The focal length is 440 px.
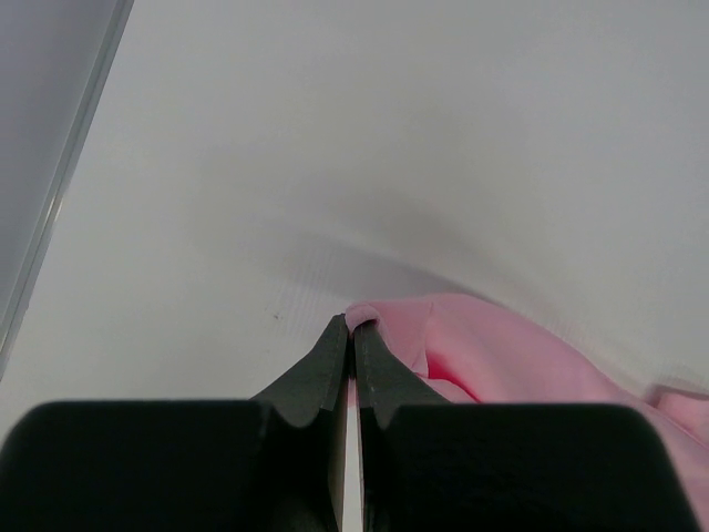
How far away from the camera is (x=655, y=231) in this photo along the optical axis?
35.7 cm

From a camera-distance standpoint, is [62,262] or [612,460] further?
[62,262]

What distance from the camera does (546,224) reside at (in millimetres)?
370

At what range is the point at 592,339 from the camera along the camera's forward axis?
14.07 inches

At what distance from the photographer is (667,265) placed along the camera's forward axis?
1.161ft

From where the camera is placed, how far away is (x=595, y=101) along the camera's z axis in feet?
1.22

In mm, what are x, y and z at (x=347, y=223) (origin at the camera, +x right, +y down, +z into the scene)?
(-9, -45, 395)

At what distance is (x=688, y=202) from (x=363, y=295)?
281 millimetres

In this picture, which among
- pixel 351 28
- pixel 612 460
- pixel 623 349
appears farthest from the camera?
pixel 351 28

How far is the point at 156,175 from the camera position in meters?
0.43

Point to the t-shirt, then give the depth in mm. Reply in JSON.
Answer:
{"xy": [499, 355], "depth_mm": 340}

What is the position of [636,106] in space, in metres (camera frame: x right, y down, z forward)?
(0.237, -0.141, 0.366)

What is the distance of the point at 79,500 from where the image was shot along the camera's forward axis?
2.9 centimetres

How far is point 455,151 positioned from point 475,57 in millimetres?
88

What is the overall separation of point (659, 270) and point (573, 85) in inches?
6.82

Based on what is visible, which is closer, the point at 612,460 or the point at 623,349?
the point at 612,460

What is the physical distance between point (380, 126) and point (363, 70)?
57 millimetres

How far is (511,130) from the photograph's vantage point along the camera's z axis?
1.242ft
